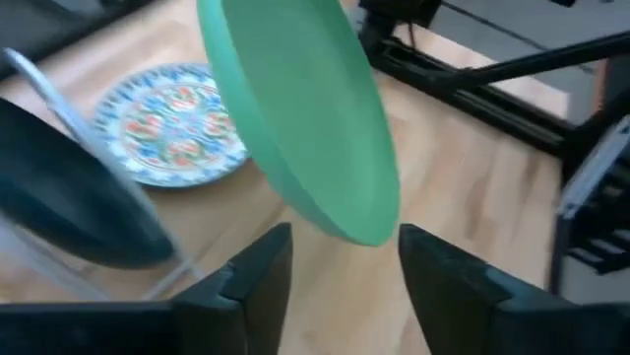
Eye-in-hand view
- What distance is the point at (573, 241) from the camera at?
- Around 0.423 meters
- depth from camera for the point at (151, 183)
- Around 0.351 meters
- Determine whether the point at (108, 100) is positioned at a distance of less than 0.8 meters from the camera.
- Yes
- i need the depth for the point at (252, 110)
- Around 0.144 meters
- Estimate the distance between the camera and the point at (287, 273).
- Around 0.094 meters
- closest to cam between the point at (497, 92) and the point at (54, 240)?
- The point at (54, 240)
